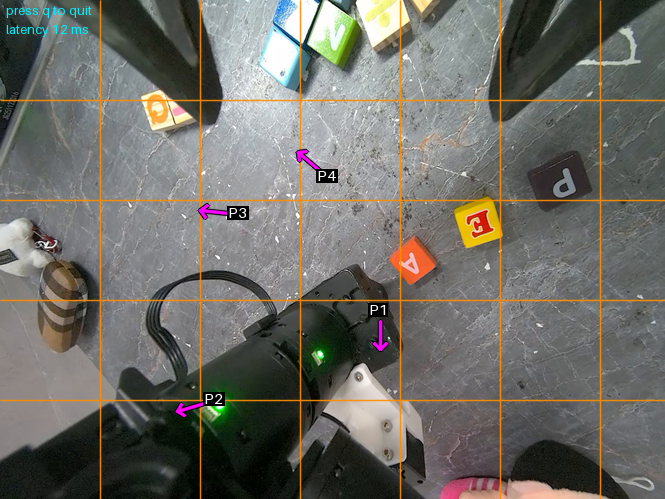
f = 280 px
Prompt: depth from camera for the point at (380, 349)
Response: Estimated at 6.9in.

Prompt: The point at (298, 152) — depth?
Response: About 10.4in.

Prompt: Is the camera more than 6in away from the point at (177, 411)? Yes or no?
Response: No.

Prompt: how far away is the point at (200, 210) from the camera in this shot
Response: Looks like 12.7in.

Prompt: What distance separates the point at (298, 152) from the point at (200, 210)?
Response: ~5.4in

